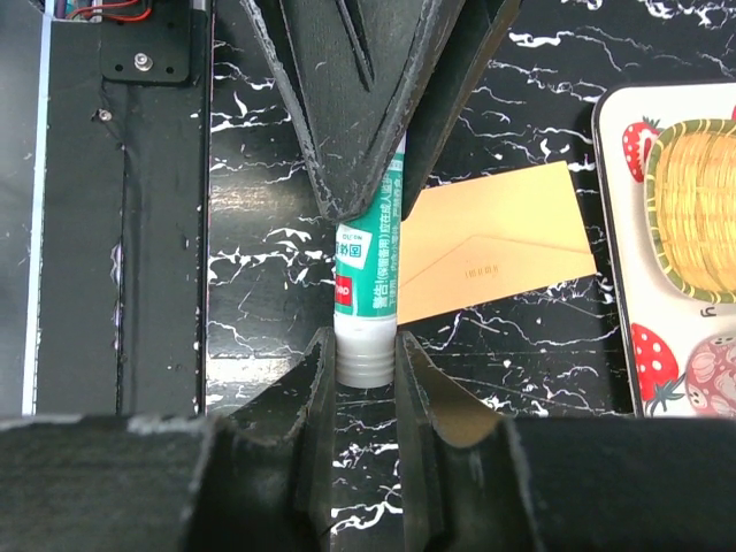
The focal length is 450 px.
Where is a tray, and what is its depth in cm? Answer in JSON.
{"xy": [615, 265], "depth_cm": 40.4}
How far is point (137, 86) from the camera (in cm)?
37.3
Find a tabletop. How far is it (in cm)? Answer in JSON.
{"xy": [266, 254], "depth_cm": 37.9}
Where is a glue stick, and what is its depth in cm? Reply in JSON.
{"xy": [366, 293], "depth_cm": 13.0}
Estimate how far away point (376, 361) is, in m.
0.134
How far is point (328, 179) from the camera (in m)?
0.122
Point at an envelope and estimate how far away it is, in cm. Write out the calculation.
Pixel: (506, 230)
Edge pixels: (467, 180), (498, 298)
Span in pixels = √((498 − 467)² + (298 − 180)²) = 122 px
Real span ≈ 11.0 cm
Distance = focal length × real span ÷ span in pixels = 450 × 11.0 ÷ 122 = 40.6 cm
